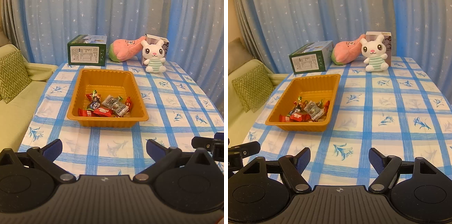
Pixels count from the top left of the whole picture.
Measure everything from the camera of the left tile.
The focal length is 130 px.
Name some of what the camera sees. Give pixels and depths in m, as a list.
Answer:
- grey packet [114,104]: 0.414 m
- green carton [87,51]: 0.603 m
- white rabbit plush [154,57]: 0.607 m
- pink plush [125,50]: 0.653 m
- orange plastic tray [107,74]: 0.505 m
- red bar [103,111]: 0.372 m

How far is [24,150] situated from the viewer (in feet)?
0.932

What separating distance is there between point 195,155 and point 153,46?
661mm

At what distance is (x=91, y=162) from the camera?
29.8cm

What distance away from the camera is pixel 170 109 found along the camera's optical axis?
467mm

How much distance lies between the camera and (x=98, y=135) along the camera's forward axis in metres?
0.358

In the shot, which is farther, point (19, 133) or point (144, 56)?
point (19, 133)

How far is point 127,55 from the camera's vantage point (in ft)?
2.229

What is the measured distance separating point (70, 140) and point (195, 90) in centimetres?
65.8

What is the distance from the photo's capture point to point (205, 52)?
0.712 meters

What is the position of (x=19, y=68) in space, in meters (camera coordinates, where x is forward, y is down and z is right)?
(0.918, -0.402, -0.849)

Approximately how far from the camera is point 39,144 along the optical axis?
0.306 meters

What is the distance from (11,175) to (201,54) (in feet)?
3.704

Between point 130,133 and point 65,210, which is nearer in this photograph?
point 65,210

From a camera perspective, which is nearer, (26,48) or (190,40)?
(190,40)

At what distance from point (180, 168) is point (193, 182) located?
0.014 metres

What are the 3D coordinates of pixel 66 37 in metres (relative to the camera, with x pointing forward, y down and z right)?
(0.935, -0.655, -0.393)

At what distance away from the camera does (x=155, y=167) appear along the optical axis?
70 millimetres
